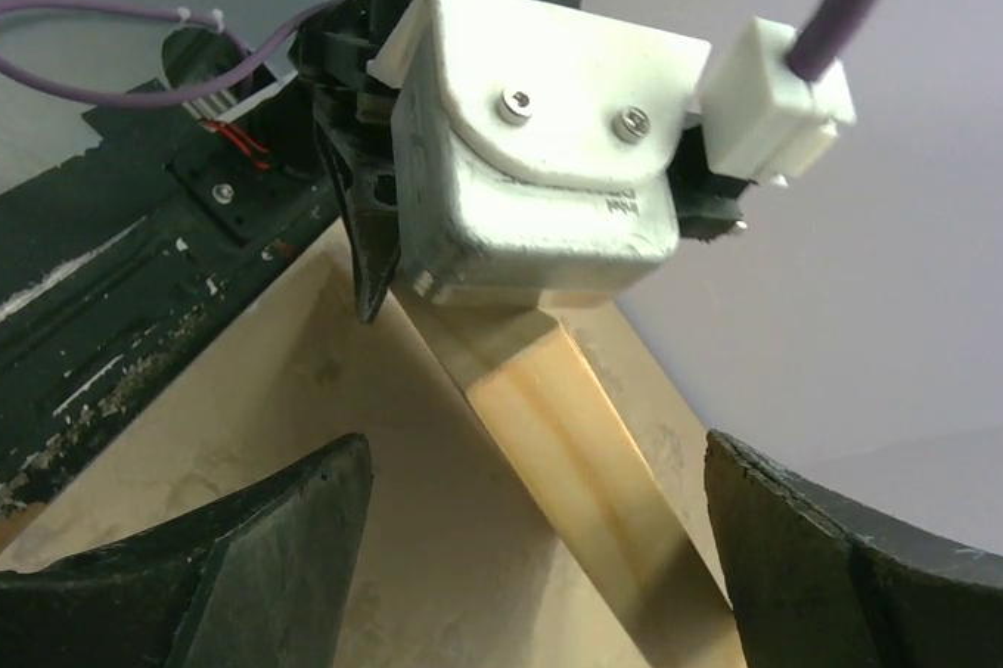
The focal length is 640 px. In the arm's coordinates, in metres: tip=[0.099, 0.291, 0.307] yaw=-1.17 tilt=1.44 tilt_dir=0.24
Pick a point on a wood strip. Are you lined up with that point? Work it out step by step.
Wood strip: pixel (509, 356)
Spot straight below the gripper: (67, 588)
Offset right in the picture: about -0.040 m, ignoring height (the point only appears right of the landing spot because of the viewpoint)
Offset up in the picture: about -0.003 m
Picture right, in the arm's axes = (cos(yaw), sin(yaw)) = (cos(-1.17), sin(-1.17)) = (0.390, -0.921)
Picture up, in the arm's axes = (-sin(yaw), cos(yaw)) = (0.921, 0.390)
Move = offset right * picture right + offset up * picture up = -0.040 * (0.390, -0.921) + (-0.003) * (0.921, 0.390) = (-0.018, 0.036) m
Goal = tip + move = (0.099, 0.291) + (-0.018, 0.036) = (0.081, 0.327) m
Length of the move = sqrt((-0.018)^2 + 0.036^2) = 0.040 m
Lined up (within 0.02 m)? 0.040 >= 0.02, so no
